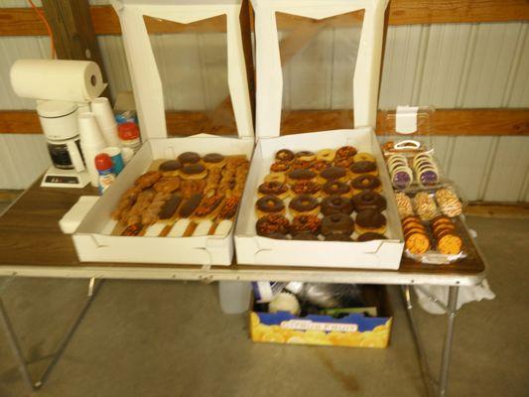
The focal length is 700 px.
Figure out the length of the glazed donut near x=368, y=200. Measure in m. Answer in a sentence.
Based on the photo, the length of the glazed donut near x=368, y=200 is estimated at 0.09 meters.
Which item takes up more length in the real world, the cardboard box under table near x=328, y=325 or the coffee maker? Answer in a sentence.
The bigger of the two, the cardboard box under table near x=328, y=325 or the coffee maker, is the cardboard box under table.
How far does the camera sit from the glazed donut near x=368, y=200, in m? Answer in a sentence.
The range from the camera to the glazed donut near x=368, y=200 is 1.84 meters.
Quick question, how long is the paper towel roll, in m? Answer in a sentence.
Judging from the image, the paper towel roll is about 0.28 meters long.
